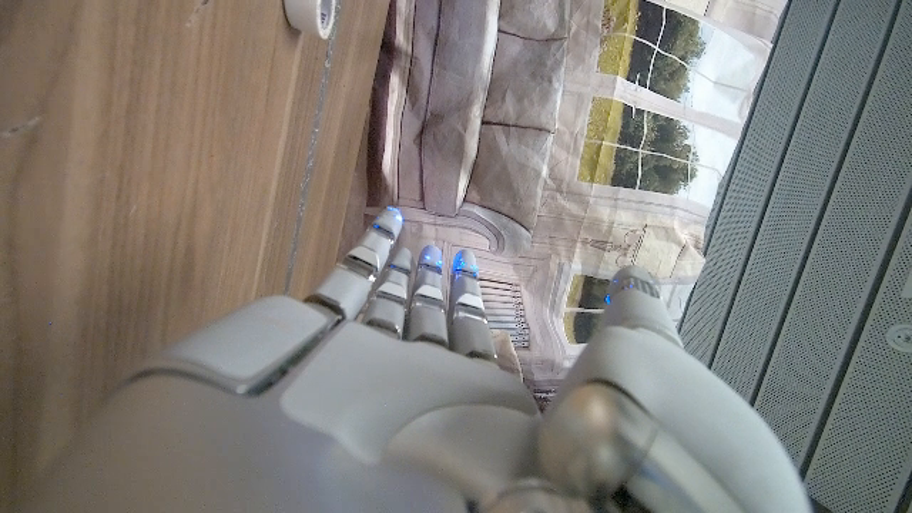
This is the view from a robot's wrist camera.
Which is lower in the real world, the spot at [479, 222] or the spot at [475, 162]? The spot at [475, 162].
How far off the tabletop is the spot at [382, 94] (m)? 0.021 m.
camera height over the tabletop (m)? 0.130 m.
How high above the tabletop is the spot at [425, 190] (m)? 0.141 m.
